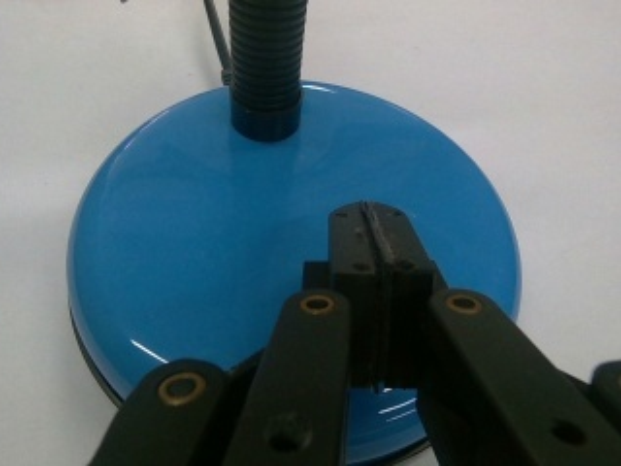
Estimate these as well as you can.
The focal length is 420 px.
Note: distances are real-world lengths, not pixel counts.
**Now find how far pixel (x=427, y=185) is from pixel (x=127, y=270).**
9.4 centimetres

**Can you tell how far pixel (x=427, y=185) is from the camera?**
13.8 centimetres

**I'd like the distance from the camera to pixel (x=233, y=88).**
13.7 centimetres

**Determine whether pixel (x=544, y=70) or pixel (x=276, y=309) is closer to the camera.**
Pixel (x=276, y=309)

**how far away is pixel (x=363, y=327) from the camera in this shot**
7.8 centimetres

